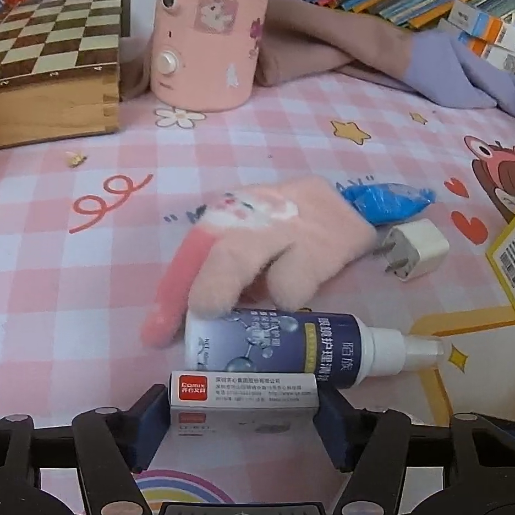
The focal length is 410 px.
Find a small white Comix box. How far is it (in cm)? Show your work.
Location: (242, 399)
Endpoints: (169, 391), (317, 391)
Size in the image = 317 − 169 = 148 px
Physical size ≈ 4.9 cm
Depth = focal length × physical size ÷ size in the image = 410 × 4.9 ÷ 148 = 13.6 cm
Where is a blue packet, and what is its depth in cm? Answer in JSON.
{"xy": [388, 202], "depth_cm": 22.0}
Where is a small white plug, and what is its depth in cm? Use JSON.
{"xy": [416, 248], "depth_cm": 21.0}
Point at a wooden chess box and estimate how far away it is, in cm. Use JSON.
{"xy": [33, 72], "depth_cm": 22.1}
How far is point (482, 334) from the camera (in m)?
0.21
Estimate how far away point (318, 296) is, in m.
0.21
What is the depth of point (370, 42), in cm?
36.0
